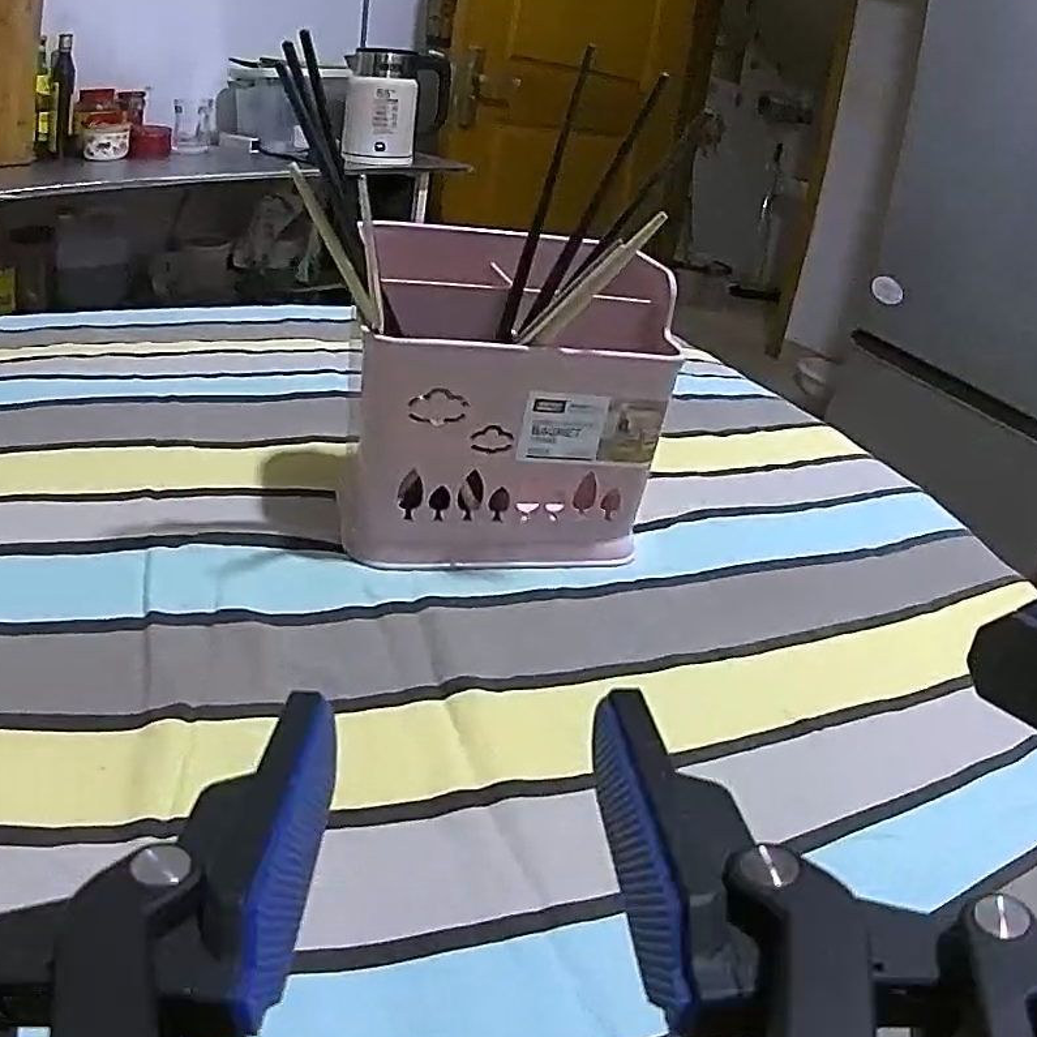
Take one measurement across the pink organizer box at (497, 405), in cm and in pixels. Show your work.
Actual span: about 13.7 cm
Opposite edges: (361, 387), (660, 428)
Span in the image = sqrt((660 - 361)^2 + (428 - 387)^2) = 302 px
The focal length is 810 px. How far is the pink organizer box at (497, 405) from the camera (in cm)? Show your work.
Depth = focal length * actual span / span in the image = 810 * 13.7 / 302 = 36.7 cm
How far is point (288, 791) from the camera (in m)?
0.093
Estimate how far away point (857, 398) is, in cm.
128.1
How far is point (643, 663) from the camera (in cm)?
33.1
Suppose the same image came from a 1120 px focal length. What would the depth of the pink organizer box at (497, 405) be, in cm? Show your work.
Depth = focal length * actual span / span in the image = 1120 * 13.7 / 302 = 50.8 cm
